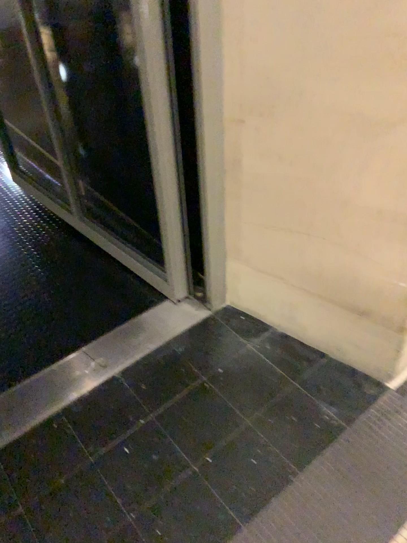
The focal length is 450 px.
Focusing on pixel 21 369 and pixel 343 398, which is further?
pixel 21 369

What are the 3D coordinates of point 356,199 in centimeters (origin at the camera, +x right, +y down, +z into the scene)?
(37, -16, 110)

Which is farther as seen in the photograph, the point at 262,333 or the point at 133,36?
the point at 262,333

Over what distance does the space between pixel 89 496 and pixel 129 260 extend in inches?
35.4

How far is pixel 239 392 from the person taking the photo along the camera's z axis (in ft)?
4.49

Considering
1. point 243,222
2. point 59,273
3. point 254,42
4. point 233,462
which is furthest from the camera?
point 59,273

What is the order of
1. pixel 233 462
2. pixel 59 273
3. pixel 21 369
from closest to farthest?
pixel 233 462 < pixel 21 369 < pixel 59 273

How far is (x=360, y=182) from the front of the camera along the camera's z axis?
106 centimetres

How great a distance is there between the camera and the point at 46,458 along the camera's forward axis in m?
1.24

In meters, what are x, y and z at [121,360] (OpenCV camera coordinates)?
(-0.27, 0.31, 1.49)

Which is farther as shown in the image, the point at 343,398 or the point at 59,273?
the point at 59,273

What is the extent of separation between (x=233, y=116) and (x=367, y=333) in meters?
0.72

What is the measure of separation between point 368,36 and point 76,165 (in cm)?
122

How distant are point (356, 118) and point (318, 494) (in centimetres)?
90

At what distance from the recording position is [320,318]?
4.64ft

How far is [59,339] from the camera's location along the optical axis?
62.4 inches

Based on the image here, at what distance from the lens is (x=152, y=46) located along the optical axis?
3.76 feet

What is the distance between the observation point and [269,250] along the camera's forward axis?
4.53 feet

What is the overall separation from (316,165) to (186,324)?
0.75 metres

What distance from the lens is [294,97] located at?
105cm

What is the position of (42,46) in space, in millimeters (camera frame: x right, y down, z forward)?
(-560, -765, 1573)

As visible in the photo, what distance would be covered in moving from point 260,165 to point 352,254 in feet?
1.12

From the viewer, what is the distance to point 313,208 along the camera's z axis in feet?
3.90
